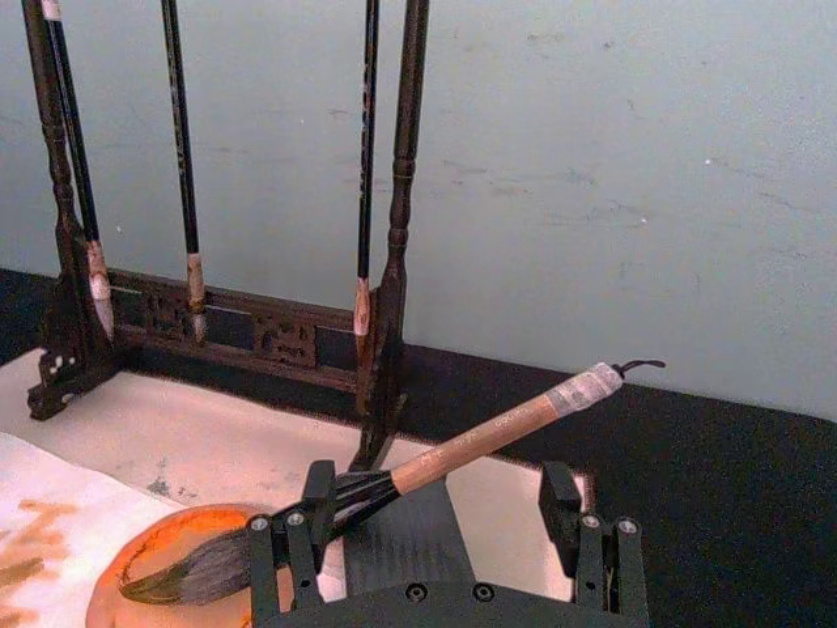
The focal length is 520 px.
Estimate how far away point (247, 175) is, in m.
0.520
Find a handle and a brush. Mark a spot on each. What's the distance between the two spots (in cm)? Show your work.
Handle: at (594, 385), depth ≈ 23.2 cm
Brush: at (213, 572), depth ≈ 24.6 cm
Difference across the image ≈ 20.0 cm
Depth difference = 24.6 - 23.2 = 1.4 cm
Total distance = sqrt(difference across the image^2 + depth difference^2) = sqrt(20.0^2 + 1.4^2) = 20.0 cm
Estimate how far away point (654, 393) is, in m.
0.474
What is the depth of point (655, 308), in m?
0.462
